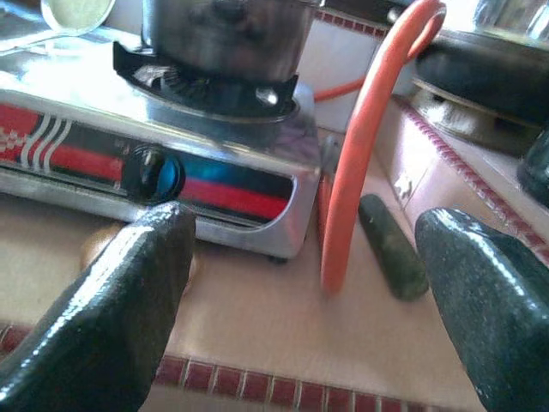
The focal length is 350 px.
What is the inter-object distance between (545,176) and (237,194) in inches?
10.84

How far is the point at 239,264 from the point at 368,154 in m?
0.148

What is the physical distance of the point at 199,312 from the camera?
0.233 meters

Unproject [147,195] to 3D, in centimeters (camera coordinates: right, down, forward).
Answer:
(-9.5, -0.5, 25.6)

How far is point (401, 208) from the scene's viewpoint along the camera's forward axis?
43.8 centimetres

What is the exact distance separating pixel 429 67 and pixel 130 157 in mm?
393

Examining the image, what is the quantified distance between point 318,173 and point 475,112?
287 millimetres

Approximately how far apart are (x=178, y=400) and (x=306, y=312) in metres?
0.104

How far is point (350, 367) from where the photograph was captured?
9.06 inches

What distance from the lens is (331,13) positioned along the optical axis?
0.567 metres

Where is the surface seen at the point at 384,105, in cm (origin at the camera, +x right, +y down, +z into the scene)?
(5.5, -4.9, 17.3)

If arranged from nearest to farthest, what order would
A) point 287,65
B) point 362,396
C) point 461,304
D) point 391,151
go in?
1. point 461,304
2. point 362,396
3. point 287,65
4. point 391,151

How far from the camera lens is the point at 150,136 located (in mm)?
258

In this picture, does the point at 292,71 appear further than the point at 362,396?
Yes

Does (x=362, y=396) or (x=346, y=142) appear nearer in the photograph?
(x=346, y=142)

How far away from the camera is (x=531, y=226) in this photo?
0.272m

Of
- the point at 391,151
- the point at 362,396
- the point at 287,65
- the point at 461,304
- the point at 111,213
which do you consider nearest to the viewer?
the point at 461,304

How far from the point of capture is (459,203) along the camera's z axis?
1.121 ft

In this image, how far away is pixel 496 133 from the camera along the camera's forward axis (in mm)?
434

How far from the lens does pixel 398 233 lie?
1.104 ft

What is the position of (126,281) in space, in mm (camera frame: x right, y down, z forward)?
(-27, 14, 63)

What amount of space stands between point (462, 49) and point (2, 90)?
45.5 centimetres

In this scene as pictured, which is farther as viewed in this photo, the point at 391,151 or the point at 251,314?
the point at 391,151
